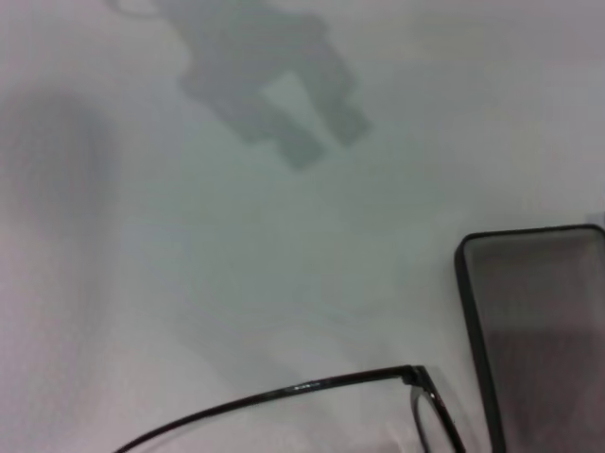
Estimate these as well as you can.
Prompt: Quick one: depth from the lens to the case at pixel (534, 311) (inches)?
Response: 10.2 in

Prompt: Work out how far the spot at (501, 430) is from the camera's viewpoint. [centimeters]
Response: 24.0 cm

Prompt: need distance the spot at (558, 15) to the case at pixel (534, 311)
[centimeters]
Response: 17.7 cm

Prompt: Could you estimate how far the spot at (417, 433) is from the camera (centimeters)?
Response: 24.5 cm

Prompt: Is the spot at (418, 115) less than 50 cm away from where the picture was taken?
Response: Yes

